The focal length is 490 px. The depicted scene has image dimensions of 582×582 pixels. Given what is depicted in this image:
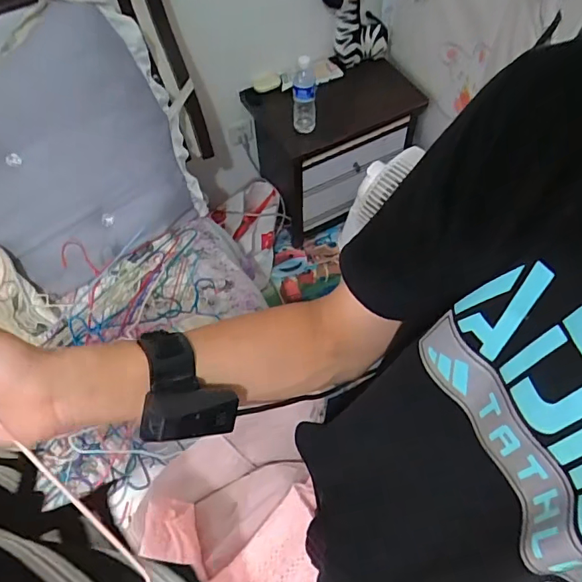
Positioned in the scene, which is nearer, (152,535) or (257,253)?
(152,535)

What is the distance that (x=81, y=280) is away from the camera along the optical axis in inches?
45.43

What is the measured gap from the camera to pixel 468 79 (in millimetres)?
1324

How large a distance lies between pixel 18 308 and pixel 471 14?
4.373 feet

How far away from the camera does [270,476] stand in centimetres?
82.3

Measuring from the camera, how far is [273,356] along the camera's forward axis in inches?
15.90

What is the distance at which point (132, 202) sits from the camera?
116.9 cm

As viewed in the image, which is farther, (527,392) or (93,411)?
(93,411)

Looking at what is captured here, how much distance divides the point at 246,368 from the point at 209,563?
51.9 centimetres

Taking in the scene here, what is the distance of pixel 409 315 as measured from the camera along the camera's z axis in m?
0.382

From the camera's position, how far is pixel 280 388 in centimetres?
41.9

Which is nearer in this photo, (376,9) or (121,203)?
(121,203)

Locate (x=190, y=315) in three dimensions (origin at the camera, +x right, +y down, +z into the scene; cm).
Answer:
(-22.2, 5.5, 107.6)

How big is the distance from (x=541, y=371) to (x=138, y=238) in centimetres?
108.7

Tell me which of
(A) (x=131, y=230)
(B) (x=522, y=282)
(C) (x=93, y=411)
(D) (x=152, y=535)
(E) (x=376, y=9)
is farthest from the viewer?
(E) (x=376, y=9)

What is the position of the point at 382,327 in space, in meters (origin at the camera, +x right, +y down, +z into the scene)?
(0.075, 0.030, 0.399)

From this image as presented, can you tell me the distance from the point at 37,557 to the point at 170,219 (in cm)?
88.9

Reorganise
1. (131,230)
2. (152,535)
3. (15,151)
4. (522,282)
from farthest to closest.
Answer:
(131,230) → (15,151) → (152,535) → (522,282)

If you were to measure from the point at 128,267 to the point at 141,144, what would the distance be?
28.8cm

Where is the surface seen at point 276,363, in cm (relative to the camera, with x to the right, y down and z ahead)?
(-1.2, 6.1, 40.6)

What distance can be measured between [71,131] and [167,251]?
0.327 m

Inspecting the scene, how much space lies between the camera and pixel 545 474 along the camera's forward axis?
9.89 inches

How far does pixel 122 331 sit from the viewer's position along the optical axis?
988mm
